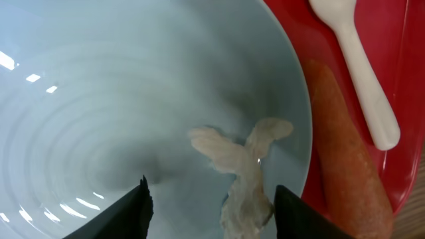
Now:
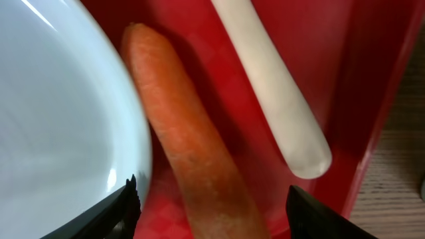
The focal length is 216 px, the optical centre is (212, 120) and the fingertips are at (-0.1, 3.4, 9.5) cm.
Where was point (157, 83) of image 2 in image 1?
[335, 95]
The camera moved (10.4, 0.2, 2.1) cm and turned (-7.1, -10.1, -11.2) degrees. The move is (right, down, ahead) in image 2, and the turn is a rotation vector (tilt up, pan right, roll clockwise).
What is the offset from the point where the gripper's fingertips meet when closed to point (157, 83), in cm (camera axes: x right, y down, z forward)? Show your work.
Match in image 1: (335, 95)
Lens distortion: small
Without the rotation = (335, 95) rotated by (7.1, 10.1, 11.2) degrees = (400, 95)
Disparity in x = 400 - 157 = 243 px
Pixels from centre = 400 - 212 = 188 px
Depth = (focal length * move right - pixels from centre * move ahead) / disparity = (216 * 10.4 - 188 * 2.1) / 243 = (2246.4 - 394.8) / 243 = 1851.6 / 243 = 7.6 cm
Right of the camera = (x - centre x) * depth / focal length = (157 - 212) * 7.6 / 216 = -1.9 cm
Down from the camera = (y - centre y) * depth / focal length = (83 - 120) * 7.6 / 216 = -1.3 cm
From the fingertips = (right, down, depth) - fingertips = (-1.9, -1.3, 7.6) - (-0.1, 3.4, 9.5) = (-1.8, -4.7, -1.9) cm
Between the fingers? no
